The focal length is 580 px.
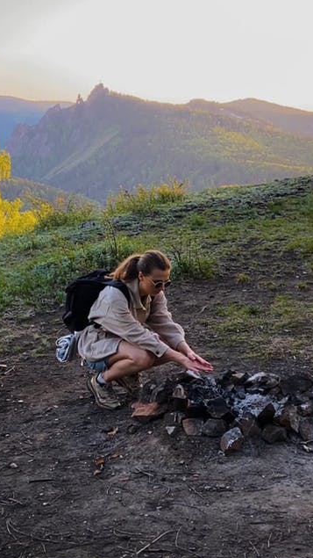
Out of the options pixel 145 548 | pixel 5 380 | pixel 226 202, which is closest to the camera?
pixel 145 548

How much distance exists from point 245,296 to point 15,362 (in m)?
2.84

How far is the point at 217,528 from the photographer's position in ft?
9.42

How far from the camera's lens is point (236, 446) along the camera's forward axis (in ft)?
11.4

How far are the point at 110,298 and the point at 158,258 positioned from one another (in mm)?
442

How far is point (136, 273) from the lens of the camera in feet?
12.9

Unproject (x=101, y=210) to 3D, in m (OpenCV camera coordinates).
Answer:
(-1.31, -1.61, 13.80)

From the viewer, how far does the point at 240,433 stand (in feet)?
11.5

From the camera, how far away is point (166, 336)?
4217 millimetres

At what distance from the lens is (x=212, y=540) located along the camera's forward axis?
279 centimetres

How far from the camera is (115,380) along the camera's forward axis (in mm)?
4289

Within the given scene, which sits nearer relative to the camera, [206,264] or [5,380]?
[5,380]

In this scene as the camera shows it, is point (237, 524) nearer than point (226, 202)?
Yes

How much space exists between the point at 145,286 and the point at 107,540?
166cm

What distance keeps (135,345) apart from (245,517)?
1462mm

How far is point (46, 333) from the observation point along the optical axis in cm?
618

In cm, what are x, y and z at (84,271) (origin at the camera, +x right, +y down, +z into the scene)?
(-100, -11, 806)

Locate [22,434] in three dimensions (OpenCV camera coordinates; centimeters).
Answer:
(-95, 110, 402)

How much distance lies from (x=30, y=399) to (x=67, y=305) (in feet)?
2.97

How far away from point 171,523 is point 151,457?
2.09 ft

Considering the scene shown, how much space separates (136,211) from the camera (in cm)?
1225

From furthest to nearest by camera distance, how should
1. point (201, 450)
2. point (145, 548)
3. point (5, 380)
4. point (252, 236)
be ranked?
point (252, 236), point (5, 380), point (201, 450), point (145, 548)

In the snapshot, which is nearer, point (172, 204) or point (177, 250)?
point (177, 250)
